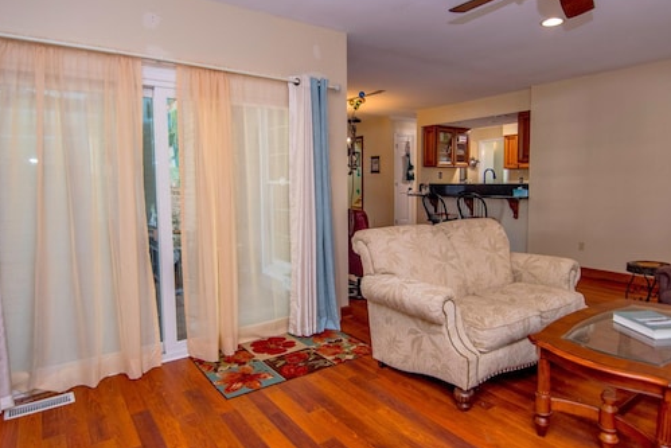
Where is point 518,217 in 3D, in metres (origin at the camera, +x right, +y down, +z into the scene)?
(2.69, -0.10, 6.14)

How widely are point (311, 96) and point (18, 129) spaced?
1868 millimetres

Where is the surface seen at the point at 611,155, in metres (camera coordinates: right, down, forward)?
(3.32, -0.83, 4.96)

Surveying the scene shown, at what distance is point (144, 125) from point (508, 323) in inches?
102

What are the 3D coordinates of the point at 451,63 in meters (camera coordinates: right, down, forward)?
(1.28, -1.76, 4.60)

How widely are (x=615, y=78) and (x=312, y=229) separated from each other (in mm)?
4128

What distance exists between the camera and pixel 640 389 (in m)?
1.59

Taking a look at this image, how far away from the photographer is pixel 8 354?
247 centimetres

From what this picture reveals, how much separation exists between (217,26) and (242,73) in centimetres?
37

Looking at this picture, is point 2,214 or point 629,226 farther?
point 629,226

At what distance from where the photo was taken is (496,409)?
2.27 m

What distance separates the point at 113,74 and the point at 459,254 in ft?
8.27

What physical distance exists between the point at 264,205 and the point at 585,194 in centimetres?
420

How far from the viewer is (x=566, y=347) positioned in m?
1.83

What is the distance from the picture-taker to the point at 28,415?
2379mm

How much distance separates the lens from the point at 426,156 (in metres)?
7.69

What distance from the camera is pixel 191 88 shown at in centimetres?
290

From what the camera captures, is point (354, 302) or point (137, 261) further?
point (354, 302)

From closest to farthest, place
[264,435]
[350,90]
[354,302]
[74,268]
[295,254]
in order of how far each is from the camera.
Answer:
1. [264,435]
2. [74,268]
3. [295,254]
4. [354,302]
5. [350,90]

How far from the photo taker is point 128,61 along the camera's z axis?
268 cm

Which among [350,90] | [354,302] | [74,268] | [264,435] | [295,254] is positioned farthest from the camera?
[350,90]

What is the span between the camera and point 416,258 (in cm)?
278
